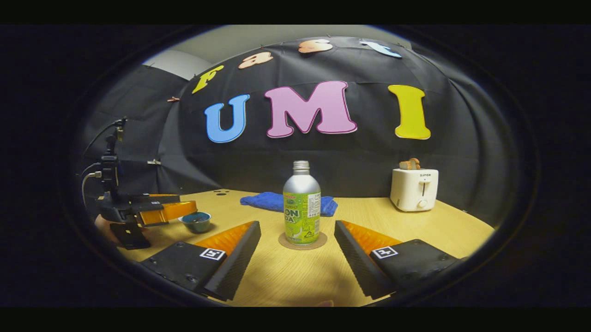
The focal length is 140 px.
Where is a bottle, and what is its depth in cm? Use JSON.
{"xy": [301, 207], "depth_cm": 21.4}
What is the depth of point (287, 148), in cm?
55.3
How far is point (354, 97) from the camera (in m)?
0.415
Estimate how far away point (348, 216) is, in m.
0.368
